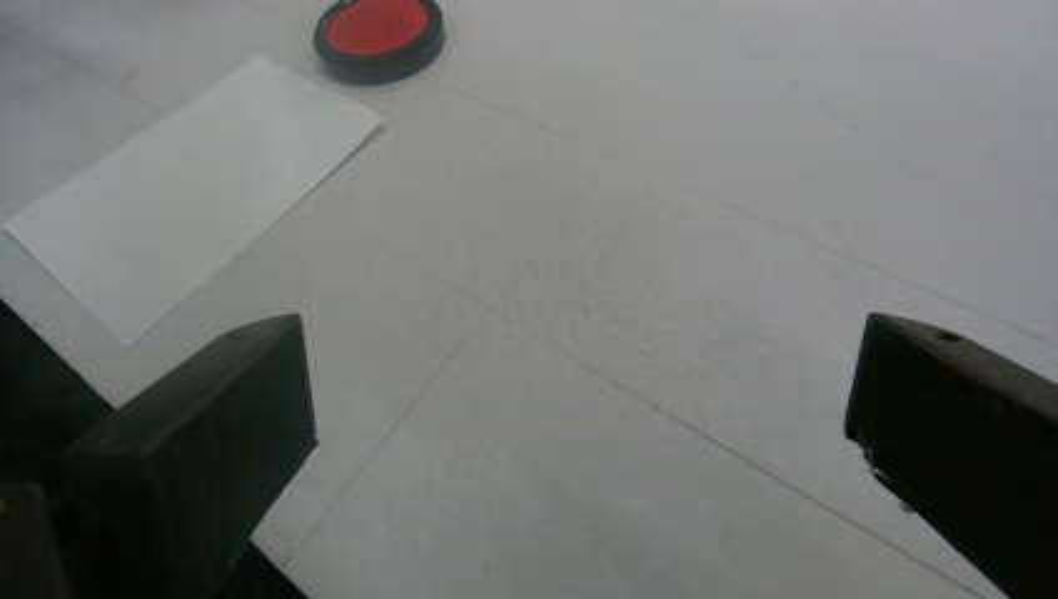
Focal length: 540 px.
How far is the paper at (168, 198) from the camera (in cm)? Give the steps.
Physical size ≈ 14.4 cm
Opposite edges: (65, 286), (305, 83)
Size in pixels = √((305 - 65)² + (286 - 83)²) = 314 px
Distance from the camera = focal length × physical size / size in pixels = 540 × 14.4 / 314 = 24.8 cm
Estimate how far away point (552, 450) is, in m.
0.18
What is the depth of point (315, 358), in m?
0.20
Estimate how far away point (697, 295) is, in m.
0.20
